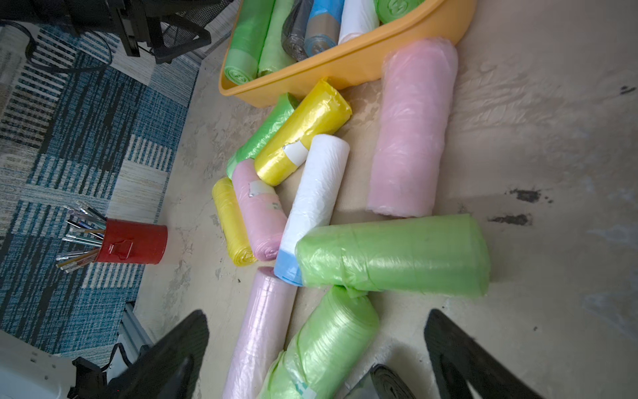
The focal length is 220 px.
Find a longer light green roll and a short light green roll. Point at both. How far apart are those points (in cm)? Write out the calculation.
Longer light green roll: at (328, 345), depth ≈ 17.4 cm
Short light green roll: at (393, 255), depth ≈ 15.7 cm
Gap in the image plane ≈ 8.2 cm
Depth gap = 17.4 - 15.7 = 1.7 cm
Straight-line distance = √(gap in the image plane² + depth gap²) = √(8.2² + 1.7²) = 8.4 cm
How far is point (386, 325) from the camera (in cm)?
19.3
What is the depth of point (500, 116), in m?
0.174
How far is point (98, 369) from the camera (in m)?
0.369
